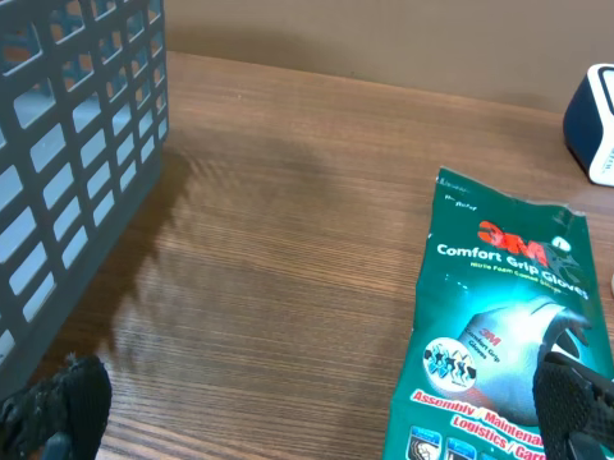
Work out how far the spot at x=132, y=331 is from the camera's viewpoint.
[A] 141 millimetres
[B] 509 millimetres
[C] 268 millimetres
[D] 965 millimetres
C
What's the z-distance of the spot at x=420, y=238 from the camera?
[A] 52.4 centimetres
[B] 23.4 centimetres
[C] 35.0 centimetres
C
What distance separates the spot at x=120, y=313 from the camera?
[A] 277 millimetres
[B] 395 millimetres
A
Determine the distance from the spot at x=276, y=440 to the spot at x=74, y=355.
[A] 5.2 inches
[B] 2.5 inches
A
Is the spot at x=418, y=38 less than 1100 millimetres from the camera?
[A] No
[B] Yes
B
